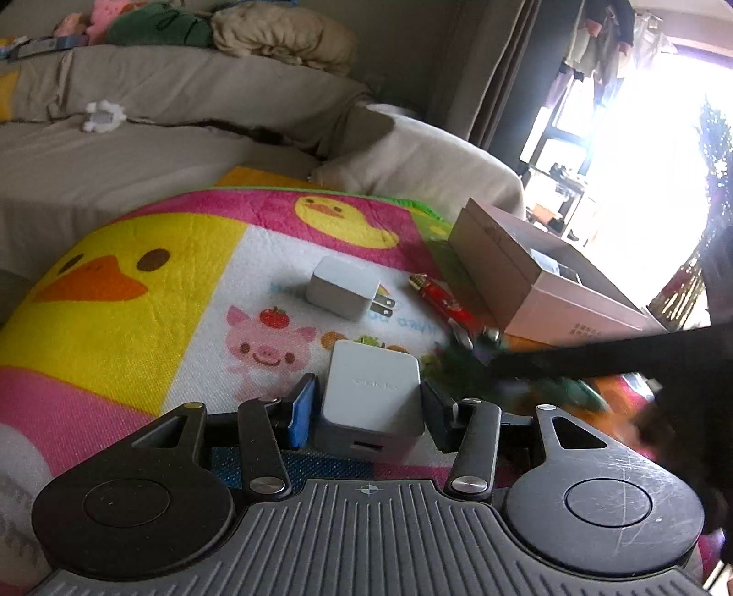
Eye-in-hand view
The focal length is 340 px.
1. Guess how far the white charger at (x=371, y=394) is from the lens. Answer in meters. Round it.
0.13 meters, roughly.
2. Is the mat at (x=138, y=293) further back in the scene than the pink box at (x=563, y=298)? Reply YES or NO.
NO
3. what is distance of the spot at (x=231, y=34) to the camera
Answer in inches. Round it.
Its depth is about 28 inches.
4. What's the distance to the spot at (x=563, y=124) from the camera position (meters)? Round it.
2.50 meters or so.
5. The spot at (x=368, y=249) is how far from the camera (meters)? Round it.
Depth: 0.33 meters.
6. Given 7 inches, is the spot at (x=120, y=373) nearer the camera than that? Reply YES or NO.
YES
